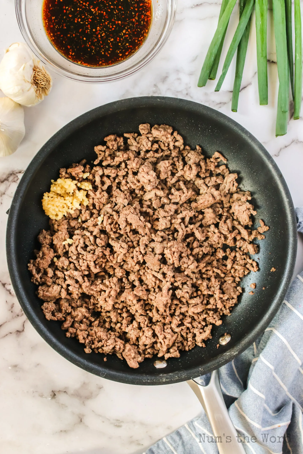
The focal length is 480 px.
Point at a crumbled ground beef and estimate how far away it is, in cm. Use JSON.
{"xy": [146, 249], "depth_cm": 51.0}
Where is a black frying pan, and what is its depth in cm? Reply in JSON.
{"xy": [210, 142], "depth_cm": 52.9}
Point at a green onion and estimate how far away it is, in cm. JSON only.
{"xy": [280, 116], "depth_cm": 52.5}
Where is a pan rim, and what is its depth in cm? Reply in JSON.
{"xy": [13, 234], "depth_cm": 47.2}
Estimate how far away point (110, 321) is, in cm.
51.4
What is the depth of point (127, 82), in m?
0.538
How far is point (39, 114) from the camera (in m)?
0.533
